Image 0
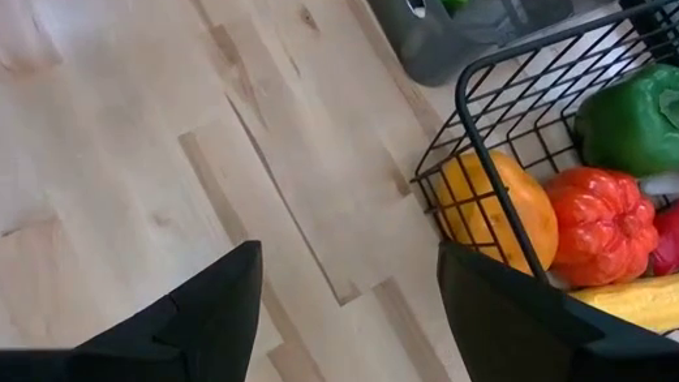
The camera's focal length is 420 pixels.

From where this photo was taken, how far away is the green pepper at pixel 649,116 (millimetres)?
285 millimeters
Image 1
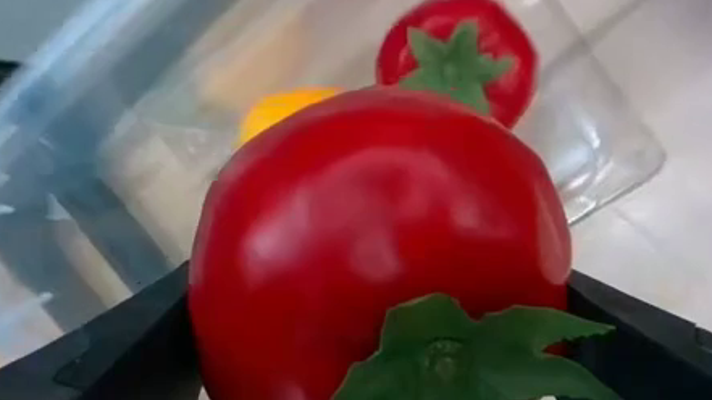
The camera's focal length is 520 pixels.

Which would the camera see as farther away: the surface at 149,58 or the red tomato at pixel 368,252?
the surface at 149,58
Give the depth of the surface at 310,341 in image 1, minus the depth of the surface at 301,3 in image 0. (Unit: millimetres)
-251 millimeters
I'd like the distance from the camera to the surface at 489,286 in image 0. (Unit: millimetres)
83 millimeters
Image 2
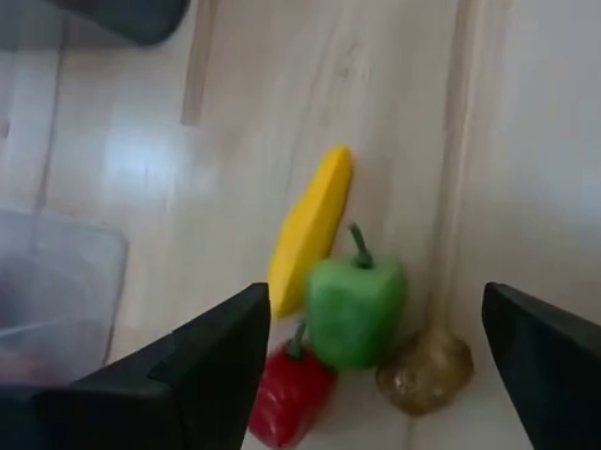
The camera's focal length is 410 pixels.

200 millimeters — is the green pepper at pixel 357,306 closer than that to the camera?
yes
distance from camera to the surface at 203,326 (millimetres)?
80 millimeters
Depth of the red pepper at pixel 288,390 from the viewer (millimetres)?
127 millimeters
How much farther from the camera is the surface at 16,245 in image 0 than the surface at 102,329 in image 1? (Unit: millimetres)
178 millimeters
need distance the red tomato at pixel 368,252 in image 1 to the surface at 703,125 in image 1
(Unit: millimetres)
251 millimeters
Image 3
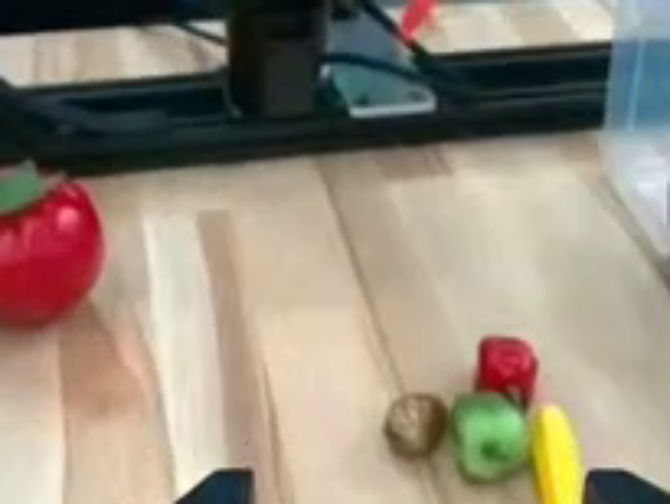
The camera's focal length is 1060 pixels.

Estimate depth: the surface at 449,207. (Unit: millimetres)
566 millimeters
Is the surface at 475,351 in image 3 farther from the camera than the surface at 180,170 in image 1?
yes
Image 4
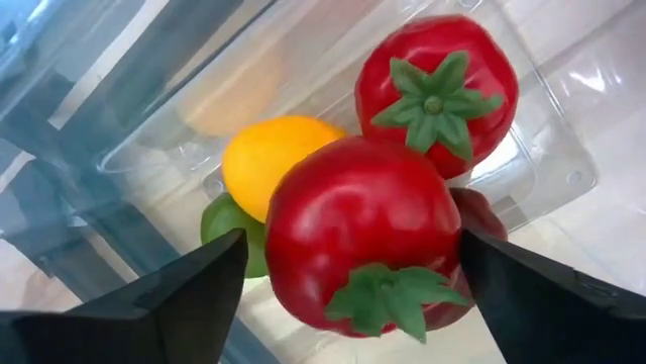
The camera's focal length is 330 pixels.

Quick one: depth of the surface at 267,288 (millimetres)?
234 millimeters
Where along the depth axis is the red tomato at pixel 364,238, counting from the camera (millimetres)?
93 millimeters
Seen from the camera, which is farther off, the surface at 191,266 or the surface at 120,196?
the surface at 120,196
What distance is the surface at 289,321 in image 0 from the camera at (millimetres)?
279 millimeters
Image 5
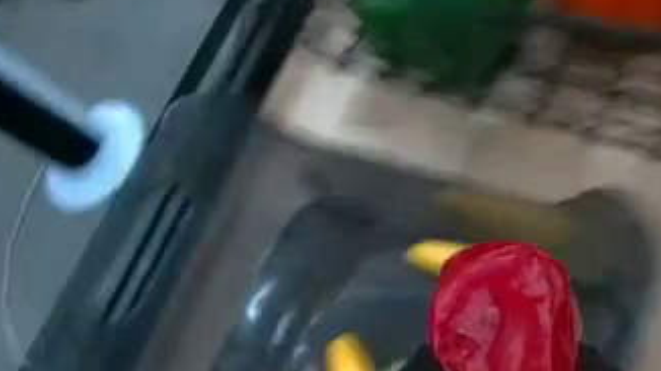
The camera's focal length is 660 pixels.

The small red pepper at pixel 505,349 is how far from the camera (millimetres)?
87 millimeters
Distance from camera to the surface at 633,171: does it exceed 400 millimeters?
no
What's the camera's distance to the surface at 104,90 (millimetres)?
1962 millimeters
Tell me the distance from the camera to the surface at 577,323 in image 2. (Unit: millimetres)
74 millimeters
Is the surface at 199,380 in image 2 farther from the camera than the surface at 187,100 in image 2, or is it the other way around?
the surface at 187,100 in image 2
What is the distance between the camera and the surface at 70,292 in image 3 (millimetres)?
463 millimeters
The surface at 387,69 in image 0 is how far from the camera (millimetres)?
332 millimeters
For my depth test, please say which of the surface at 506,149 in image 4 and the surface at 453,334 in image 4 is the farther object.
the surface at 453,334 in image 4
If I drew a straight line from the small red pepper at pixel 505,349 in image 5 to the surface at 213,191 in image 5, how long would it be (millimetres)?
221 millimeters
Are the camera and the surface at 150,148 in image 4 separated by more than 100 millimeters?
yes
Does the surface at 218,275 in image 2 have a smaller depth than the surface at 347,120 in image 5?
yes
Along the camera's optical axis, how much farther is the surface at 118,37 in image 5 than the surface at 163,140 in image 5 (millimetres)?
1762 millimeters
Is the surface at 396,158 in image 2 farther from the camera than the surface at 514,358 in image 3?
no
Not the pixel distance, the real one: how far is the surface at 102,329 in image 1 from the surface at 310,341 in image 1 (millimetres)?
30 millimeters
